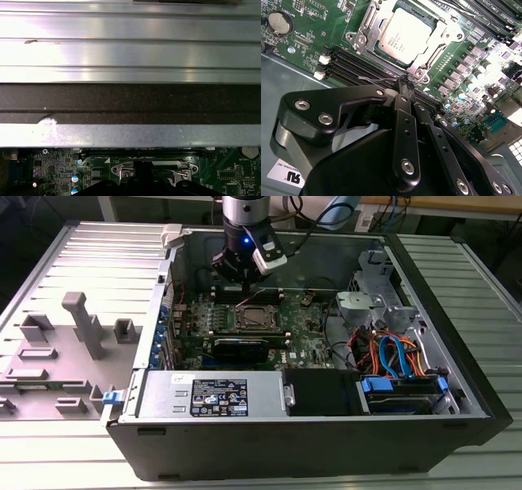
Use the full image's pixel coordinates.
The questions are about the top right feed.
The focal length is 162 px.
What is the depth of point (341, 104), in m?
0.084
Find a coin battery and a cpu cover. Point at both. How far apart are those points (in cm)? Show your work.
Coin battery: at (279, 22), depth ≈ 15.7 cm
Cpu cover: at (367, 20), depth ≈ 15.0 cm
Offset across the image ≈ 8.7 cm
Depth offset = 15.7 − 15.0 = 0.7 cm
Distance = √(offset across the image² + depth offset²) = √(8.7² + 0.7²) = 8.7 cm
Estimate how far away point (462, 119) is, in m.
0.213
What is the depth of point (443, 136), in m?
0.097
